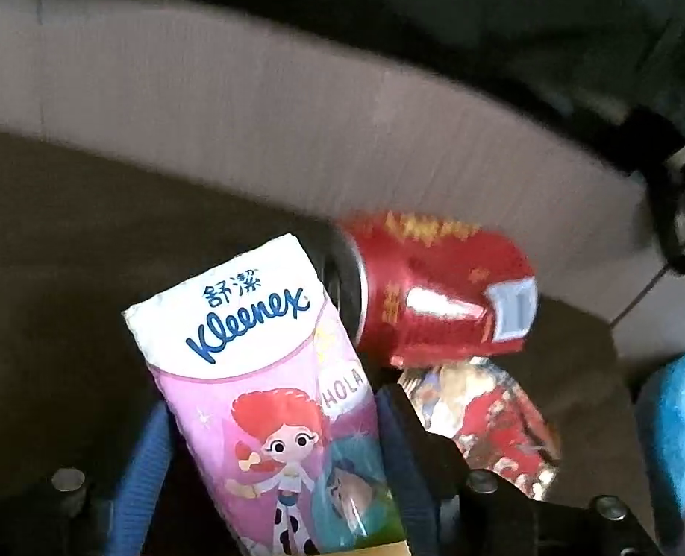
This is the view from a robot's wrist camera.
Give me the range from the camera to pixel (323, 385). Roughly 10.9 centimetres
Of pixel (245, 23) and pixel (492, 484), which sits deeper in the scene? Pixel (245, 23)
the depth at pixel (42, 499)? Roughly 6.2 centimetres
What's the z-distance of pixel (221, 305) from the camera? Roughly 10.7 centimetres
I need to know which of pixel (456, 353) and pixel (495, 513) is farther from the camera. Pixel (456, 353)
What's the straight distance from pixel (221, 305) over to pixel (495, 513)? Roughly 7.6 centimetres
